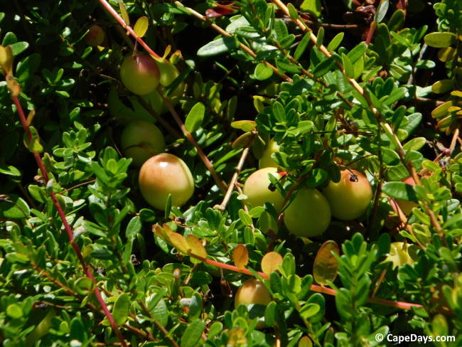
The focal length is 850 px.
Question: Out of the unripe cranberry at pixel (165,180) and the yellowish leaf at pixel (325,263), which is closer in? Use a full sentence.
Answer: Of the two, the unripe cranberry at pixel (165,180) and the yellowish leaf at pixel (325,263), the one nearest the camera is the yellowish leaf.

Question: Can you estimate how far the unripe cranberry at pixel (165,180) is from the yellowish leaf at pixel (325,263)? Use centimeters. Use a full sentence.
Answer: The estimated distance from the unripe cranberry at pixel (165,180) to the yellowish leaf at pixel (325,263) is 6.4 cm.

Question: Let me know the depth of the vine stem at pixel (313,286). Use centimeters. Use a full sentence.
Answer: The depth of the vine stem at pixel (313,286) is 22.8 cm.

Question: How far into the scene is the surface at (43,278), counting from the camera? Use centimeters. Use a full sentence.
Answer: The camera sees the surface at (43,278) at a depth of 23.1 cm.

Question: please estimate depth for the surface at (180,168)
Use centimeters. Tell me briefly.
Answer: The scene depth at the surface at (180,168) is 27.6 cm.

Question: depth from camera for the surface at (50,50)
Use centimeters. Use a full sentence.
Answer: Relative to the camera, the surface at (50,50) sits at a depth of 29.0 cm.

